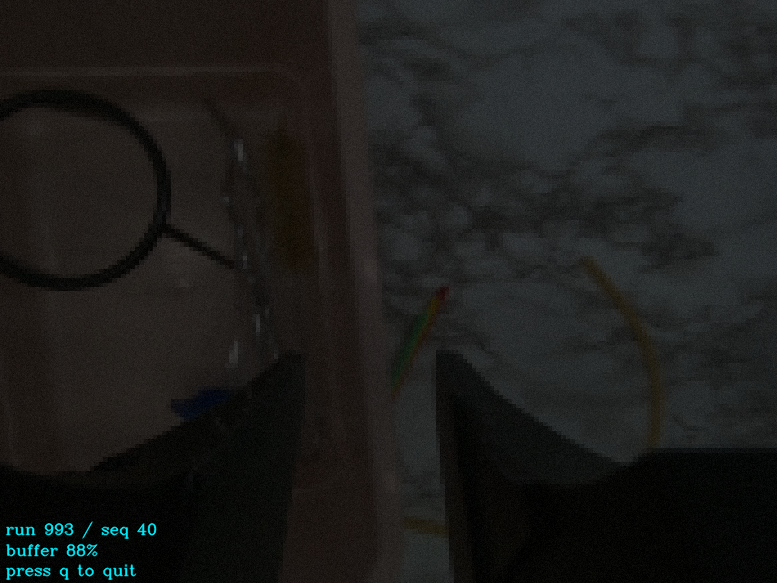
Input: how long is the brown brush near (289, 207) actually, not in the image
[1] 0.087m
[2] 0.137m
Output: [1] 0.087m
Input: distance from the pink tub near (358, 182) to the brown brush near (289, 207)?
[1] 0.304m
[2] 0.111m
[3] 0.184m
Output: [2] 0.111m
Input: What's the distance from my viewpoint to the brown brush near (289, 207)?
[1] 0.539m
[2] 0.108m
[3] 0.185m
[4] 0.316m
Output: [4] 0.316m
